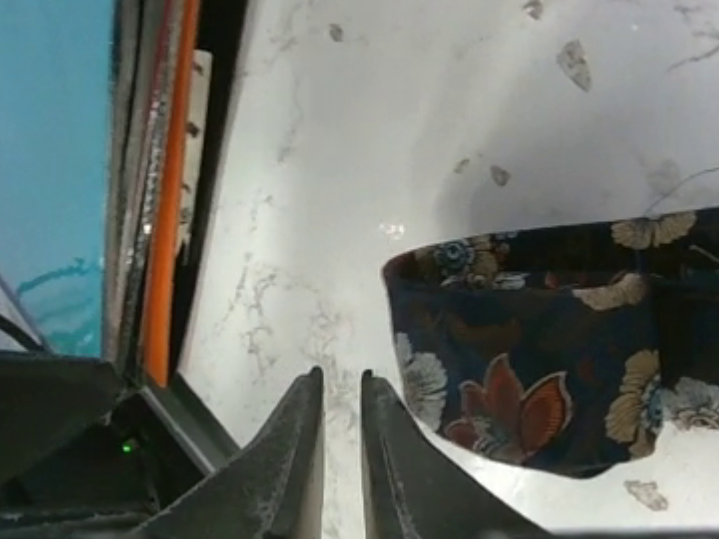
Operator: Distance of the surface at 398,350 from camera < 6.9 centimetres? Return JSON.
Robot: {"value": false}
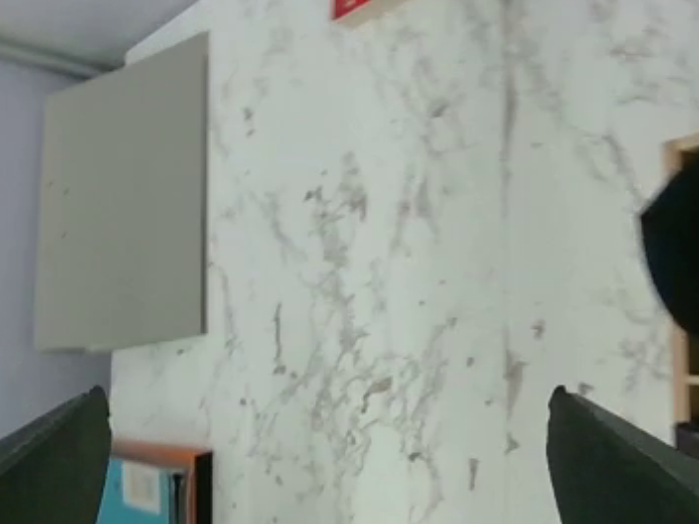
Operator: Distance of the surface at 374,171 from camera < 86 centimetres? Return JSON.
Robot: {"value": true}
